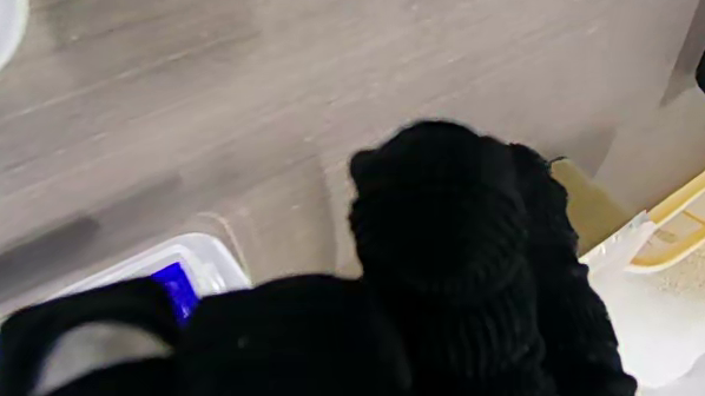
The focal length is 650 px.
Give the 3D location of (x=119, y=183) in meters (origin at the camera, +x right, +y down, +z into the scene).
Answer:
(-0.058, -0.004, 0.171)

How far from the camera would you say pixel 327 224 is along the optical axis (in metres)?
0.246

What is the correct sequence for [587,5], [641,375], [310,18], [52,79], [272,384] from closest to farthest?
[272,384]
[52,79]
[310,18]
[587,5]
[641,375]

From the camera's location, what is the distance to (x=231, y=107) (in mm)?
174

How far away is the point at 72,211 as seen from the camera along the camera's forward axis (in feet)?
0.558

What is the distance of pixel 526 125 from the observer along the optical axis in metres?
0.288

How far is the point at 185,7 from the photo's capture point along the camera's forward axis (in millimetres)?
144

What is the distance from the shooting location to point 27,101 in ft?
0.458

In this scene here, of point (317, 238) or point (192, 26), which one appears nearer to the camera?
point (192, 26)

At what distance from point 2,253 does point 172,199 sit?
0.042m

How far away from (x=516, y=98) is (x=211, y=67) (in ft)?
0.476

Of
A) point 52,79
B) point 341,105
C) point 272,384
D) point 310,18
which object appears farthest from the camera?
point 341,105

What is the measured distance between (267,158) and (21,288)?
7.2 cm

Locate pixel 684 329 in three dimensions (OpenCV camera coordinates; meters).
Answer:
(0.262, 0.104, 0.485)

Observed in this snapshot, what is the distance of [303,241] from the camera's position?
0.245 m

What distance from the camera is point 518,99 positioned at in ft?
0.871

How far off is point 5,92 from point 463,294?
113mm

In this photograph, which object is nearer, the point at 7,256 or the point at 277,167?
the point at 7,256

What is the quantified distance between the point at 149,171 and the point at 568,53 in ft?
0.579

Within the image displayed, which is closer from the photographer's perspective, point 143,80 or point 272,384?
point 272,384

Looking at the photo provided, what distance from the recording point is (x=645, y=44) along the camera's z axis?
0.995ft

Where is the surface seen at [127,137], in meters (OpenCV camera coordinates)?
(-0.053, -0.015, 0.162)

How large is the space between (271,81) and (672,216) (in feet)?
1.619
